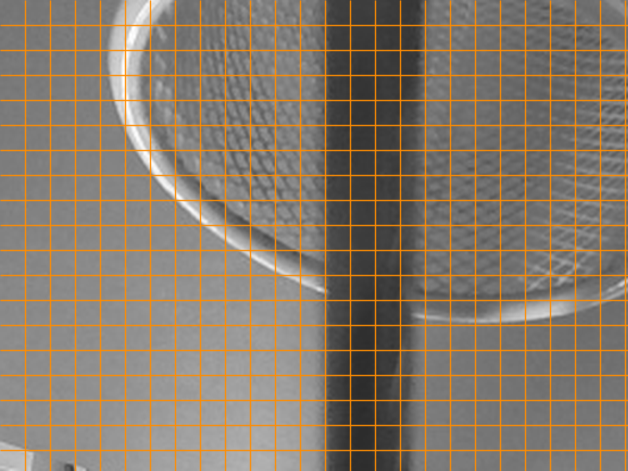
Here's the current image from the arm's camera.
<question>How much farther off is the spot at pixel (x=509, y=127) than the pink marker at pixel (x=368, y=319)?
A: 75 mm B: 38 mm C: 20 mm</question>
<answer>B</answer>
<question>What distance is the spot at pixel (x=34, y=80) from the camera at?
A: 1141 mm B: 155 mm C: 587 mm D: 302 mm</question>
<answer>D</answer>
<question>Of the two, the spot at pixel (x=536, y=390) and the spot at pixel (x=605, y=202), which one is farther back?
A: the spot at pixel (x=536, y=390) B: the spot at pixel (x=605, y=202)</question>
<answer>A</answer>
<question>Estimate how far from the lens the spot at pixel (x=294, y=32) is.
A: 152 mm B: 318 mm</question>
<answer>A</answer>
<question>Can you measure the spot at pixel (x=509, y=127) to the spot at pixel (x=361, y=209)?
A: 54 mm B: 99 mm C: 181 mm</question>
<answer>A</answer>
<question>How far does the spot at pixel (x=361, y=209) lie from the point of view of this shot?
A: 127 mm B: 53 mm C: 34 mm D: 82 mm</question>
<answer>A</answer>
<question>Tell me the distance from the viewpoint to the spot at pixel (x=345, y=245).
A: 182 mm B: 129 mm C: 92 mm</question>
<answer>B</answer>
